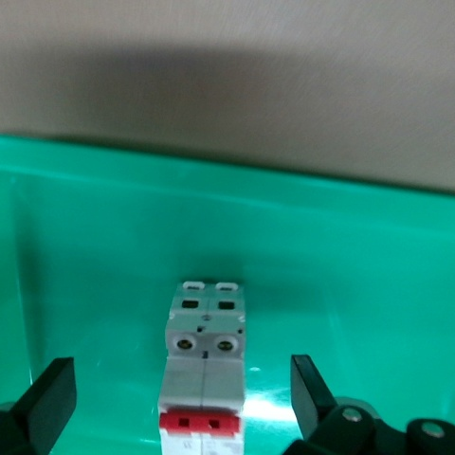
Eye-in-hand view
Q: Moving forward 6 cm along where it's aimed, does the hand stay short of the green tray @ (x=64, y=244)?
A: No.
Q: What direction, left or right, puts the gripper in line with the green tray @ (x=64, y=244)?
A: Left.
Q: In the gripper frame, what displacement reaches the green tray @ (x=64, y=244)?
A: Left 6.4 cm / up 4.8 cm / forward 3.7 cm.
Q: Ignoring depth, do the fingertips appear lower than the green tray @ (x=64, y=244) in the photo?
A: Yes.
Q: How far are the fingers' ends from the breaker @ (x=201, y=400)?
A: 2.2 cm.
